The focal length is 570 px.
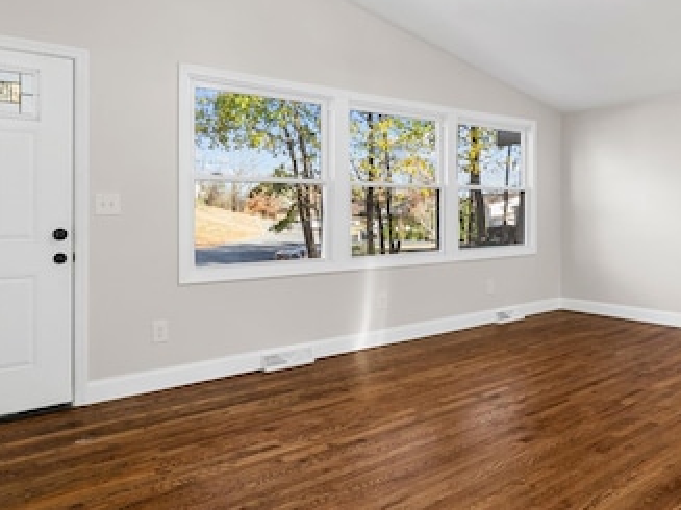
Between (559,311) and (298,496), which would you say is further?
(559,311)

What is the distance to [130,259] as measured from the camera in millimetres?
4026

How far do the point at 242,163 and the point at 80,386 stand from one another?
5.84 feet

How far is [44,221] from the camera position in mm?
3794

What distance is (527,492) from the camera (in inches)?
92.1

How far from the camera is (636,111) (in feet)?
17.9

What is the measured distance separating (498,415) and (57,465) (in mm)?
2195

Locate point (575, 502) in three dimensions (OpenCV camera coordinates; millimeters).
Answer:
(955, 1001, 2215)

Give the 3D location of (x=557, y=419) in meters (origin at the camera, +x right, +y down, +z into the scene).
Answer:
(1.23, 0.93, 3.09)

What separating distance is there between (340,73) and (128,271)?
2188 millimetres

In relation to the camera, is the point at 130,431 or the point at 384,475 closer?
the point at 384,475

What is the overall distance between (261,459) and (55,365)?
1.62 meters

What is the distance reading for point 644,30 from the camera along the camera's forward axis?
4.05m

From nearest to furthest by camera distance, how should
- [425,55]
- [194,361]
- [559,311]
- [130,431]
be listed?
[130,431], [194,361], [425,55], [559,311]

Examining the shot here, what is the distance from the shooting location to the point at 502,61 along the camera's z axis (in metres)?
5.23

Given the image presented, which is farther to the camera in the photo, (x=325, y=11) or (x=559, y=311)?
(x=559, y=311)

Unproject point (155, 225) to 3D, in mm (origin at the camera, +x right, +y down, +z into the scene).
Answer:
(-1167, -207, 4099)

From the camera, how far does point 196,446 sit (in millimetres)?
3130

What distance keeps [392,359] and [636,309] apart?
9.45 ft

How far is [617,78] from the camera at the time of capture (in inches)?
197

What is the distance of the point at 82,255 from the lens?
3.88 metres

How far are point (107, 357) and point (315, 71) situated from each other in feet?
8.20

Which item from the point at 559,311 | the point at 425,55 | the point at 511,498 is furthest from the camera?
the point at 559,311
